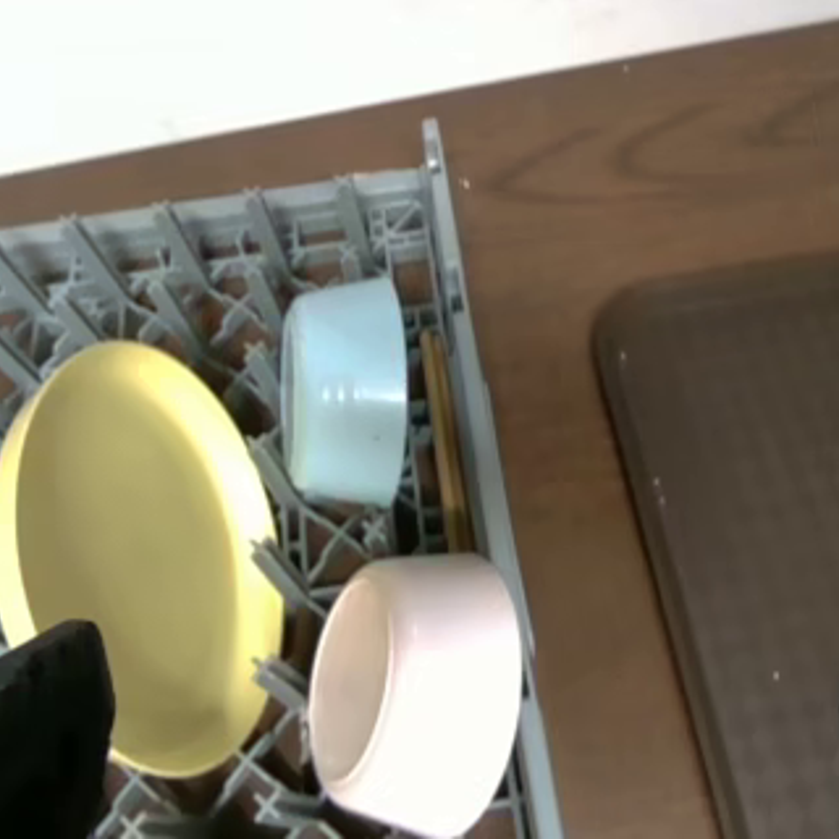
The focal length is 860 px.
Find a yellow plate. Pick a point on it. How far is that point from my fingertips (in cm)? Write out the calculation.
Where the fingertips would meet: pixel (472, 670), depth ~ 9.5 cm
Yellow plate: pixel (127, 494), depth ~ 38.5 cm
Forward = object depth - fingertip depth = 38.5 - 9.5 = 29.0 cm
Right of the fingertips ~ -15.9 cm
Down from the fingertips ~ 2.3 cm
Total distance = sqrt(forward**2 + right**2 + down**2) = sqrt(29.0**2 + (-15.9)**2 + 2.3**2) = 33.2 cm
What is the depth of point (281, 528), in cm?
47.1
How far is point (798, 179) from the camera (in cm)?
59.5
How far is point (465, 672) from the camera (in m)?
0.327
